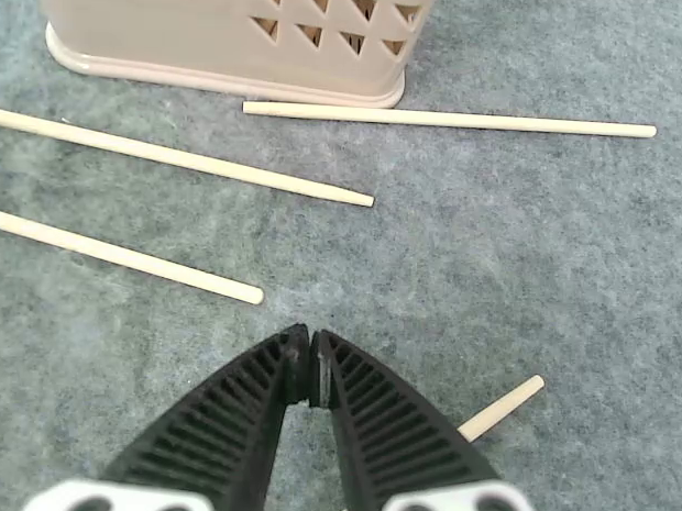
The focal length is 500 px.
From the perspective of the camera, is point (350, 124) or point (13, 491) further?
point (350, 124)

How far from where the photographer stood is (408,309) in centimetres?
17.7

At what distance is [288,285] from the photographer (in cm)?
17.2

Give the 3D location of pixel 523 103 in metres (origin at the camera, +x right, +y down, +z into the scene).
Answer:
(0.078, -0.065, 0.216)

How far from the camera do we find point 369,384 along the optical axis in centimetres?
10.9

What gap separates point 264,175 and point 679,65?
20.8cm

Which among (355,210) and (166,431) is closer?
(166,431)

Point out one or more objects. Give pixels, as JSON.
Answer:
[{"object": "basket", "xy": [151, 34]}]

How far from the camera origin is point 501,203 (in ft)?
0.653

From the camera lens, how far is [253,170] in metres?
0.186

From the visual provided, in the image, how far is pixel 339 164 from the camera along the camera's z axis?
0.632ft

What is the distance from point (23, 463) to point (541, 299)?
17.7 centimetres

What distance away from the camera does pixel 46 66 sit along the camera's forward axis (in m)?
0.191

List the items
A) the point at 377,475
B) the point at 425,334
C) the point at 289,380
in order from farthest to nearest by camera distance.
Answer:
the point at 425,334 > the point at 289,380 > the point at 377,475

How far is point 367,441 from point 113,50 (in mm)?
169

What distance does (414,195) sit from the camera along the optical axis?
19.3 centimetres

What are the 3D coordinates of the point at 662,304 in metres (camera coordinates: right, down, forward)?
(0.124, 0.019, 0.195)

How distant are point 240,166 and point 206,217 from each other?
0.076 ft
